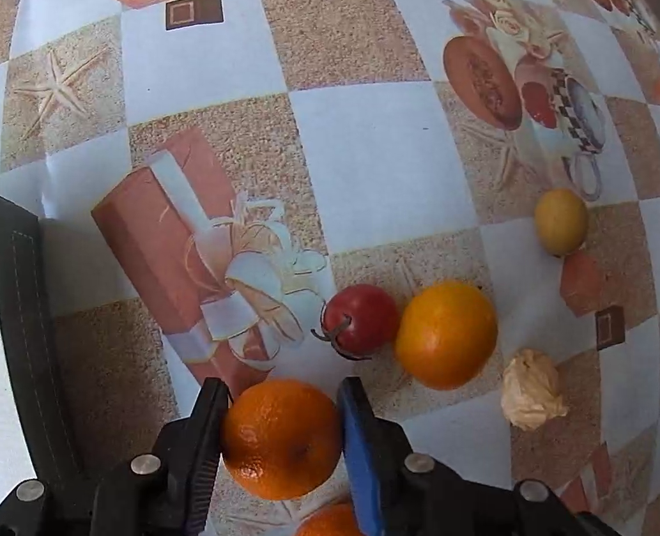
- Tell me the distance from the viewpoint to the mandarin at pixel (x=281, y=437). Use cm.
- Roughly 9.3 cm from the viewpoint.
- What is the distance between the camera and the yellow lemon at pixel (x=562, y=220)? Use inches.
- 5.4 in.
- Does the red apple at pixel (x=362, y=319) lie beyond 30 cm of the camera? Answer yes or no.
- no
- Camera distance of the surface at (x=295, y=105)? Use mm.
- 141 mm, roughly.
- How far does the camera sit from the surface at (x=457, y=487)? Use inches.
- 2.7 in or so.
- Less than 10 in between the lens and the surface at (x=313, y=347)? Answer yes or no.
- yes
